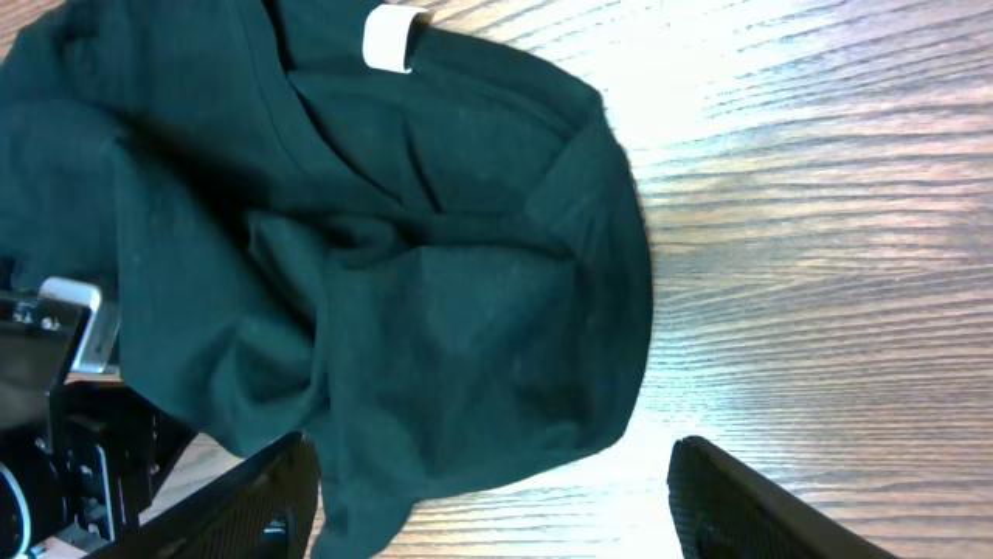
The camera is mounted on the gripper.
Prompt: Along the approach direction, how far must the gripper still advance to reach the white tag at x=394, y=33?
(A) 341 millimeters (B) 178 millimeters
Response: B

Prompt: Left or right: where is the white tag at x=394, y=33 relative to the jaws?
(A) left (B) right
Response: A

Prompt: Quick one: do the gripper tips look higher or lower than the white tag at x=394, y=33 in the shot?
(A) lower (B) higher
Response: A

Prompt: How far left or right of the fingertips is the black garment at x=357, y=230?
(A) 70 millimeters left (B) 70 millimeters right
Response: A

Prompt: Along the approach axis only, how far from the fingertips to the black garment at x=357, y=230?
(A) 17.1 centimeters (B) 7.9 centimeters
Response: A

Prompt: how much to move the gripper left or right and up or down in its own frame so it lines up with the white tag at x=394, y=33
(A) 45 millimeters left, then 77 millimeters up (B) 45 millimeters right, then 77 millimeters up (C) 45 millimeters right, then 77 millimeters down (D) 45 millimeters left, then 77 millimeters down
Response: A

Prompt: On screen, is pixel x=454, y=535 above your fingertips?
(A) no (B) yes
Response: A

